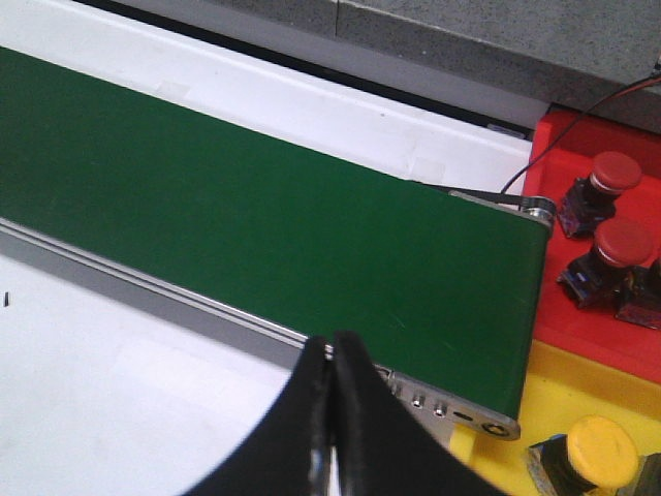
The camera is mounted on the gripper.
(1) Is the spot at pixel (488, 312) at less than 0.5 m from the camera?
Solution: Yes
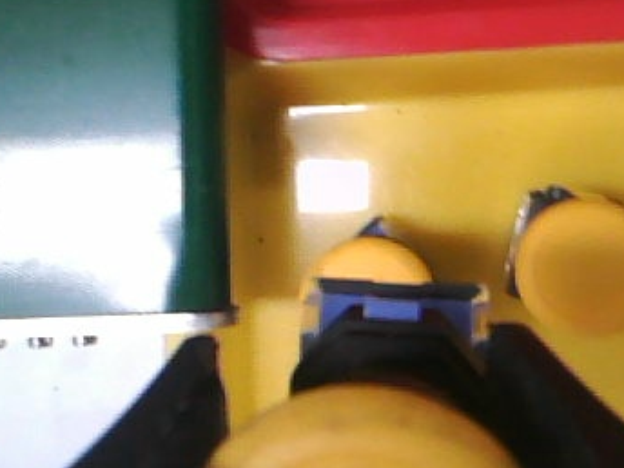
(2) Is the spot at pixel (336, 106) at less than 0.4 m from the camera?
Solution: Yes
